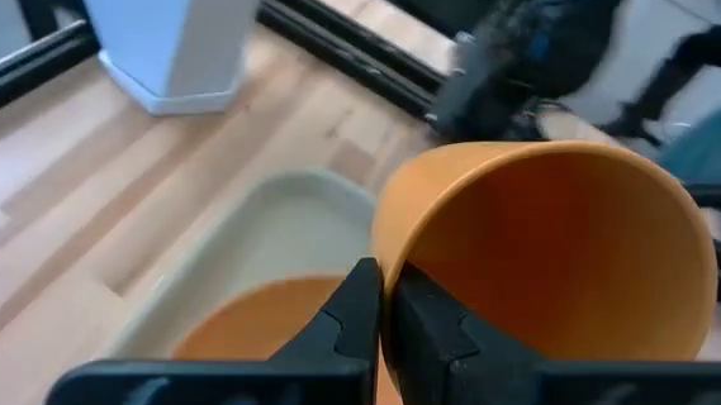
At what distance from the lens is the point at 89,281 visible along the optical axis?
28.4 centimetres

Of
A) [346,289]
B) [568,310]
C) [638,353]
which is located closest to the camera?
[346,289]

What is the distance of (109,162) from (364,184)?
22.7 centimetres

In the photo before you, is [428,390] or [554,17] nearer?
[428,390]

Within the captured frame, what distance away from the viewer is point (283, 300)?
282 mm

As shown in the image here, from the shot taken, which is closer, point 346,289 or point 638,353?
point 346,289

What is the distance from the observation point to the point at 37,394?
0.792ft

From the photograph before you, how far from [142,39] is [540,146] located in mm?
328

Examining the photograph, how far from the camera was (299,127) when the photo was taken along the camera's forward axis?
0.424m

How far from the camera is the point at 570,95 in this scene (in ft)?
1.321

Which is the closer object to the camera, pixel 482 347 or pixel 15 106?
pixel 482 347

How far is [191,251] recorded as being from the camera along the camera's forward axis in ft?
1.032

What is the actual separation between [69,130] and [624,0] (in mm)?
481

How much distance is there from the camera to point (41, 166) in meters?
0.315

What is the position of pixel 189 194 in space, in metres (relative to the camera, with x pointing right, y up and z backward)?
(-0.146, 0.007, -0.345)

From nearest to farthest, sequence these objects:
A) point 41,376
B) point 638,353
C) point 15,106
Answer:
point 638,353 → point 41,376 → point 15,106

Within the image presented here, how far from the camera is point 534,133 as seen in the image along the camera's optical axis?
0.473 metres

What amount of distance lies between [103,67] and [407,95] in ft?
1.032

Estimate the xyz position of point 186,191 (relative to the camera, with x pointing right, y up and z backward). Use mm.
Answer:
(-148, 9, -345)

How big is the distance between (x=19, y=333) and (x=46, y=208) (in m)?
0.094

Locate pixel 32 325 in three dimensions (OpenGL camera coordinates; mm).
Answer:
(-215, -81, -259)

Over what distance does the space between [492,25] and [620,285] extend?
371 mm

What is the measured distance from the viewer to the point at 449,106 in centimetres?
46.7
